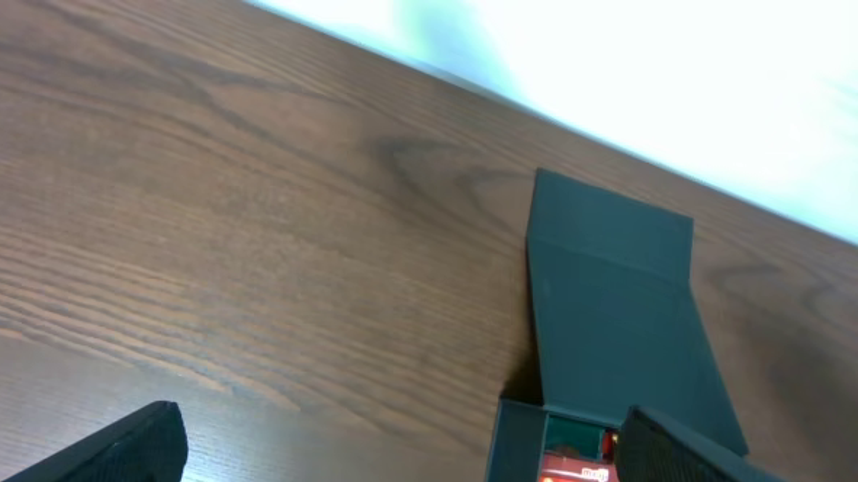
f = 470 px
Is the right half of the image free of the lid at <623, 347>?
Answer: no
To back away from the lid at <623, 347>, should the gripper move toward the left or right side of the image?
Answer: left
